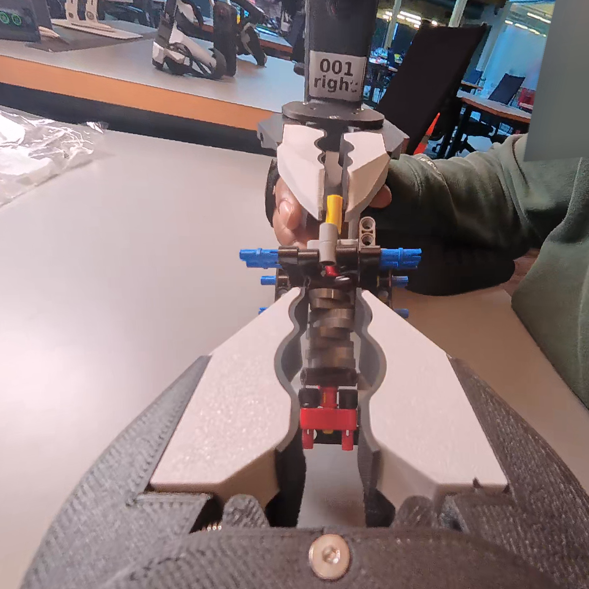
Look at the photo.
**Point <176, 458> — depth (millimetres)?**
68

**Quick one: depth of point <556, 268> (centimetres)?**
29.2

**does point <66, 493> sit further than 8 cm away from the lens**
Yes.

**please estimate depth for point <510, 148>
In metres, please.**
0.364

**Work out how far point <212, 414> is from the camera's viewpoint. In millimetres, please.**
78

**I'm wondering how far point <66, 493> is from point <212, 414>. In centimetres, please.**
12.3

